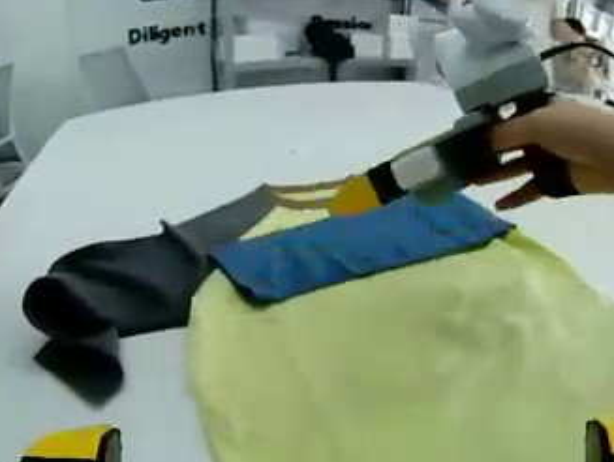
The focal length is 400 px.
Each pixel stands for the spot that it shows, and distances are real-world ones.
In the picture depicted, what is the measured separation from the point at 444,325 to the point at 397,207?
18.4cm

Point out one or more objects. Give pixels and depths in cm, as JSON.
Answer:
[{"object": "white desk", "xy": [122, 158], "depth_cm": 61.8}, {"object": "garment", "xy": [365, 245], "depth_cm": 37.1}, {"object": "yellow template", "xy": [423, 421], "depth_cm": 21.1}]

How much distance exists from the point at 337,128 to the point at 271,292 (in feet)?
1.59

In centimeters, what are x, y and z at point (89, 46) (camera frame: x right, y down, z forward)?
(-143.1, -118.6, 208.8)

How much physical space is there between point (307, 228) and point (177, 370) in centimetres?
19.9

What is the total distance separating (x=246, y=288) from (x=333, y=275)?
73 millimetres

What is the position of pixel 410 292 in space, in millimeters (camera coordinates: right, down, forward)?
(85, 50, 317)

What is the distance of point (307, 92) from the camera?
1.03 m

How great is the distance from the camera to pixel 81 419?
0.21 metres

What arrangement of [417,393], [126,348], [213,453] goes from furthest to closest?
1. [126,348]
2. [417,393]
3. [213,453]

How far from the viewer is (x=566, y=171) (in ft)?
0.71

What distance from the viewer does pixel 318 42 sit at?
89.56 inches

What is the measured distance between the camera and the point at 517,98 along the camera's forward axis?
226mm

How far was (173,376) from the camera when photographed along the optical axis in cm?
24.5

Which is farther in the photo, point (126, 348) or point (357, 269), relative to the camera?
point (357, 269)

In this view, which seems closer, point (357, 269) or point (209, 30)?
point (357, 269)

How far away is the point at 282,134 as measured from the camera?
2.279 ft

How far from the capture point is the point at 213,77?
255.5cm
